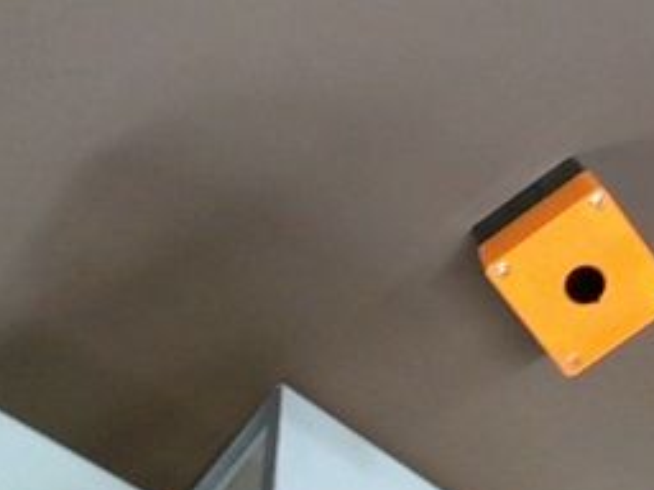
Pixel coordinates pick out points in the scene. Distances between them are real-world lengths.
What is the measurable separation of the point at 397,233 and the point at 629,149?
0.448 ft

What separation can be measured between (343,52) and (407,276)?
0.131 m

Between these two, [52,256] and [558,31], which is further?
[52,256]

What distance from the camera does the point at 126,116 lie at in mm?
529

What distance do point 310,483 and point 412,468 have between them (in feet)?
0.385

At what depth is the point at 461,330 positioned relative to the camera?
1.859 feet

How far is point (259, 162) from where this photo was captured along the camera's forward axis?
53.6 cm

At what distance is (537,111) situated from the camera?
0.522m

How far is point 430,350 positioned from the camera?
0.571m

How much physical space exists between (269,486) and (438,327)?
0.141 m

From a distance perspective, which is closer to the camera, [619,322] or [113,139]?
[619,322]

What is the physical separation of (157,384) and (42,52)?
19.4 centimetres

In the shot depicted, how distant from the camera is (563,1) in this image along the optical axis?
50.2 cm

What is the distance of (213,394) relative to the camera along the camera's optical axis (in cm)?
58.2

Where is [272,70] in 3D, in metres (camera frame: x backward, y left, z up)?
(-0.519, 0.028, 0.092)

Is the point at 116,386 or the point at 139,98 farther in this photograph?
the point at 116,386

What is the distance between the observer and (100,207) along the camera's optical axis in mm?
546

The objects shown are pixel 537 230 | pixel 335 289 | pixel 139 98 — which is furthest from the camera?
pixel 335 289

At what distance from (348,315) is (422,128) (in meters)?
0.115

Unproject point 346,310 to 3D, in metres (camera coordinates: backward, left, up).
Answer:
(-0.563, -0.012, -0.036)

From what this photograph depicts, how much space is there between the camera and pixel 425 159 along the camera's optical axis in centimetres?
53.3

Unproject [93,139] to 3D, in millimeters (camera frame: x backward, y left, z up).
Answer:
(-534, 121, 56)

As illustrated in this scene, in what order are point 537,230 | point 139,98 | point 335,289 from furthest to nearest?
point 335,289, point 139,98, point 537,230
